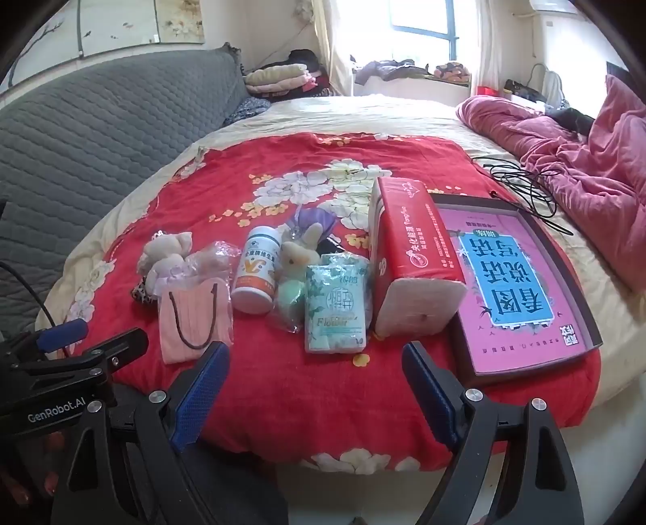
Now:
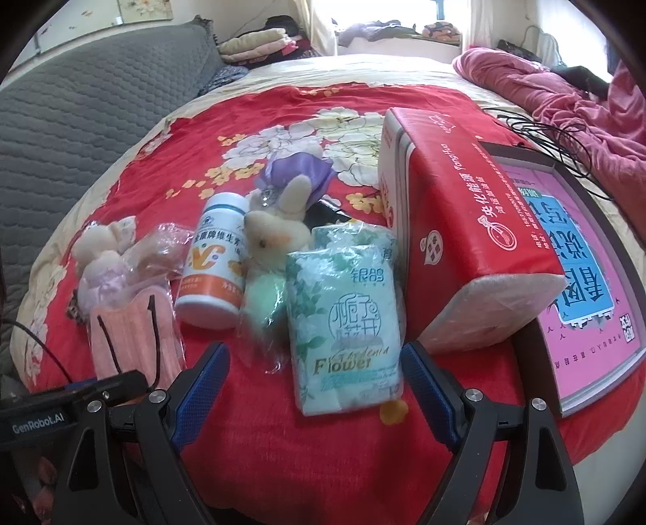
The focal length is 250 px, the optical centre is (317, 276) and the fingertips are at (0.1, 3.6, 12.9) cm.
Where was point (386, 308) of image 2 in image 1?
[357, 296]
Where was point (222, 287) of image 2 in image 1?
[264, 284]
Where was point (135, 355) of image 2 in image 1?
[194, 323]
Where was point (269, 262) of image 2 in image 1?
[295, 272]
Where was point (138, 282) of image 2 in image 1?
[203, 275]
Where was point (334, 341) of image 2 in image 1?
[328, 310]
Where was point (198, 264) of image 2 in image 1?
[249, 270]
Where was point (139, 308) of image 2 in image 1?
[204, 291]
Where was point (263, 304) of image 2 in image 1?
[290, 295]
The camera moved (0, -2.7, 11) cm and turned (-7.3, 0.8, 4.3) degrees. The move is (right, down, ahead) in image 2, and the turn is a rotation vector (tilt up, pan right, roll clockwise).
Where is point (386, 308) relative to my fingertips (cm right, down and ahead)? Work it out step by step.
Match in image 1: (357, 296)
Lens distortion: small
Corrected for the turn = (357, 296) rotated by (7.3, -0.8, -4.3) degrees = (354, 261)
Disparity in y = 261 − 308 = -47 px
Pixels from centre = 261 − 276 = -15 px
Depth = (focal length × move down − pixels from centre × move ahead) / disparity = (250 × (-2.7) − (-15) × 11) / (-47) = (-675 − (-165)) / (-47) = -510 / (-47) = 10.9 cm
Right of the camera = (x − centre x) × depth / focal length = (386 − 317) × 10.9 / 250 = 3.0 cm
Down from the camera = (y − centre y) × depth / focal length = (308 − 276) × 10.9 / 250 = 1.4 cm
Offset = (right, down, depth) − fingertips = (3.0, 1.4, 10.9) − (0.1, 3.6, 12.9) = (2.9, -2.2, -2.0) cm
Would closing now pinch that exact spot? no
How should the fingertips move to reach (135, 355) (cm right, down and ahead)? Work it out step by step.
Match in image 1: (194, 323)
Lens distortion: too large to triangulate
Depth by eye ≈ 12.9 cm
Right of the camera ≈ -12.4 cm
Down from the camera ≈ 5.4 cm
Offset = (right, down, depth) − fingertips = (-12.4, 5.4, 12.9) − (0.1, 3.6, 12.9) = (-12.5, 1.8, 0.0) cm
Would closing now pinch that exact spot? no
